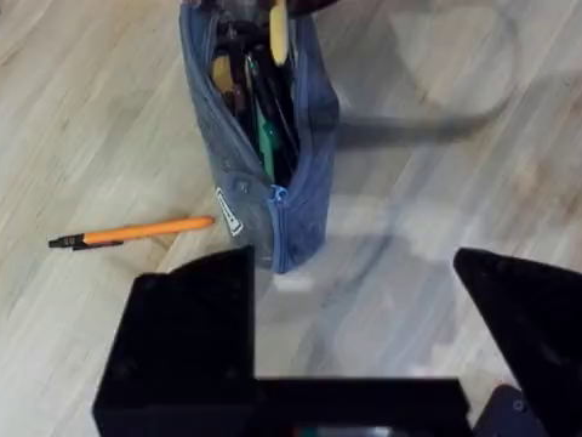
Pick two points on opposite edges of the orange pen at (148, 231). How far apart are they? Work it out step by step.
Real size ≈ 14.5 cm
Opposite edges: (50, 247), (213, 222)
Size in pixels = sqrt((213 - 50)^2 + (247 - 222)^2) = 165 px
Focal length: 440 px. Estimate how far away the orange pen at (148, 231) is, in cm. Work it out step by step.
Distance = focal length * real size / size in pixels = 440 * 14.5 / 165 = 38.7 cm
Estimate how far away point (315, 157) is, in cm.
30.5
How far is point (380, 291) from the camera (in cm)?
37.0
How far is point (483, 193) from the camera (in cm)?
37.4
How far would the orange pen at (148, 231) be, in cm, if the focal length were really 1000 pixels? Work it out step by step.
Distance = focal length * real size / size in pixels = 1000 * 14.5 / 165 = 87.9 cm
